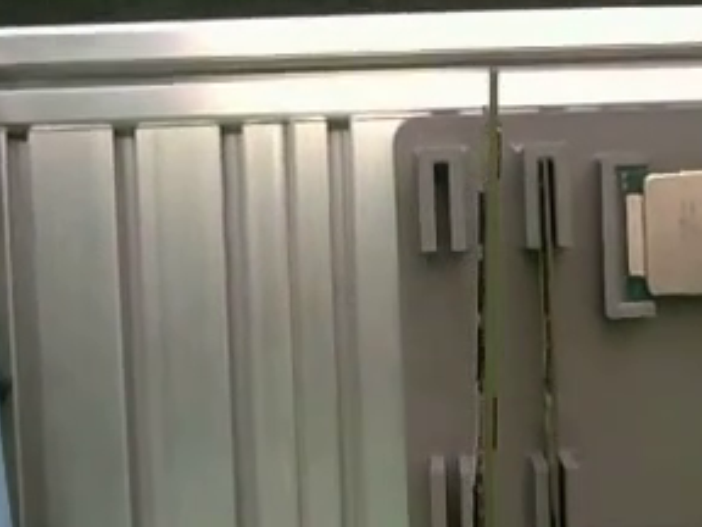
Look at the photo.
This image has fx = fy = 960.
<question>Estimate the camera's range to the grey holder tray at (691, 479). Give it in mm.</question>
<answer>About 342 mm.</answer>
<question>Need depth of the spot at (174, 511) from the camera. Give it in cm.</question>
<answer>About 36.5 cm from the camera.</answer>
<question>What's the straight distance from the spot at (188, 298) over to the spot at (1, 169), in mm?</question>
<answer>approx 84 mm</answer>
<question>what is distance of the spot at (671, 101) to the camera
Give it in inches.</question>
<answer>I'd say 13.7 in.</answer>
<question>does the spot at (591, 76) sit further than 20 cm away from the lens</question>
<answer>yes</answer>
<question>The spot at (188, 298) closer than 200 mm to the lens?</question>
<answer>no</answer>
